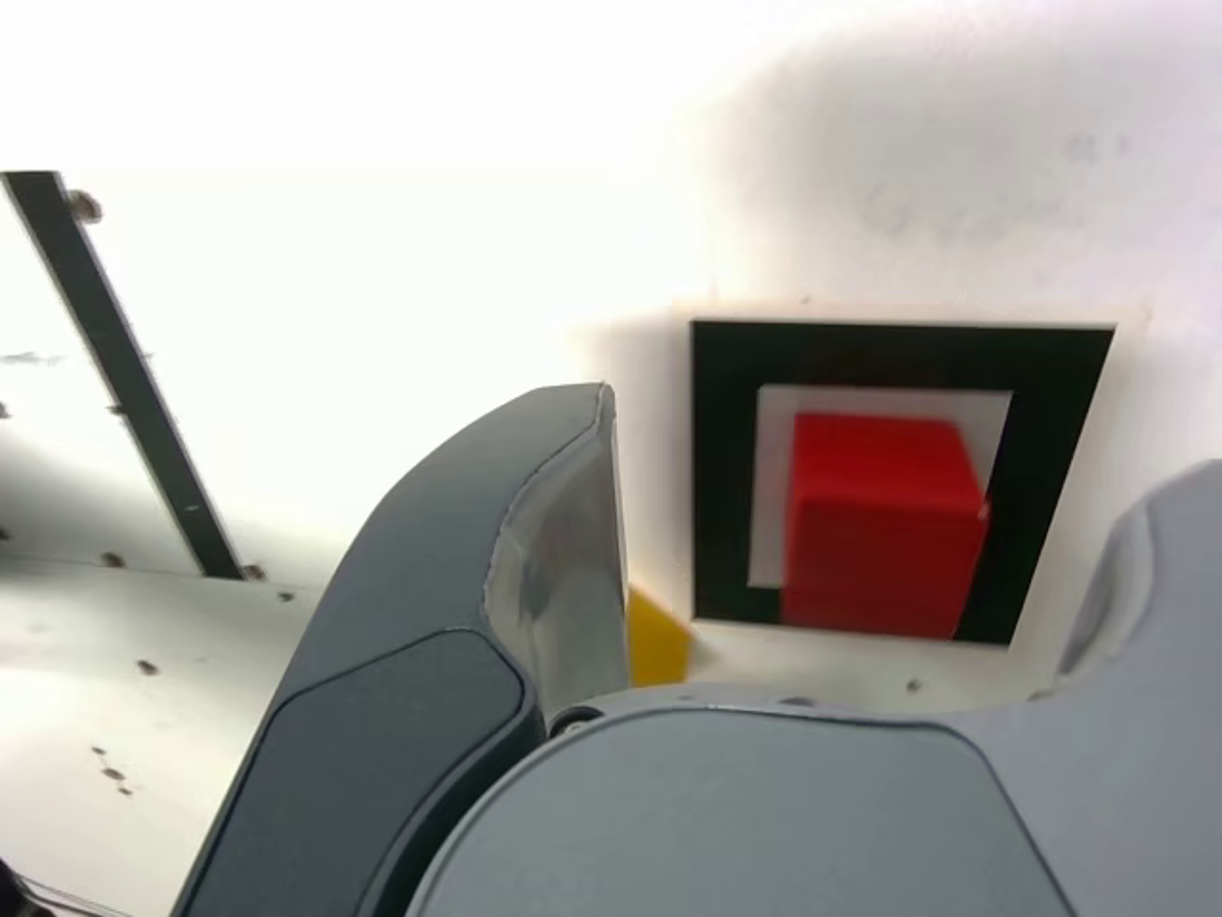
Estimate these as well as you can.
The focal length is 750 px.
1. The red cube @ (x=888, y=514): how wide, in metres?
Around 0.042 metres.
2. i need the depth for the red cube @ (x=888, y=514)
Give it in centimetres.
Around 16.5 centimetres.
